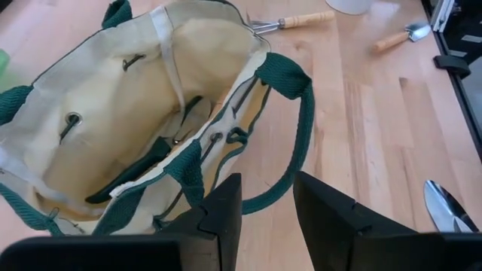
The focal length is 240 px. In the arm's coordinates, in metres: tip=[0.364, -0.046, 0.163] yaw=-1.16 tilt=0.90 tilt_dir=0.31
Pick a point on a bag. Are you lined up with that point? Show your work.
Bag: at (128, 126)
Where the gripper would land if it went straight down: (232, 239)
Offset right in the image ≈ -0.105 m
Offset up in the image ≈ 0.086 m
Image right, in the arm's axes = (cos(yaw), sin(yaw)) = (cos(-1.16), sin(-1.16)) = (0.399, -0.917)
Image up, in the arm's axes = (-sin(yaw), cos(yaw)) = (0.917, 0.399)
Move = offset right · image right + offset up · image up = -0.105 · (0.399, -0.917) + 0.086 · (0.917, 0.399) = (0.037, 0.131) m
Goal = tip + move = (0.364, -0.046) + (0.037, 0.131) = (0.401, 0.085) m
Distance to move = √(0.037² + 0.131²) = 0.136 m
Lined up (within 0.02 m)? 0.136 ≥ 0.02, so no
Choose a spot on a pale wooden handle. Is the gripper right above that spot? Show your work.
Pale wooden handle: at (297, 21)
Where the gripper would land if it went straight down: (232, 239)
Offset right in the image ≈ 0.098 m
Offset up in the image ≈ 0.343 m
Image right, in the arm's axes = (cos(yaw), sin(yaw)) = (cos(-1.16), sin(-1.16)) = (0.399, -0.917)
Image up, in the arm's axes = (-sin(yaw), cos(yaw)) = (0.917, 0.399)
Move = offset right · image right + offset up · image up = 0.098 · (0.399, -0.917) + 0.343 · (0.917, 0.399) = (0.354, 0.047) m
Goal = tip + move = (0.364, -0.046) + (0.354, 0.047) = (0.718, 0.001) m
Distance to move = √(0.354² + 0.047²) = 0.357 m
Lined up (within 0.02 m)? 0.357 ≥ 0.02, so no
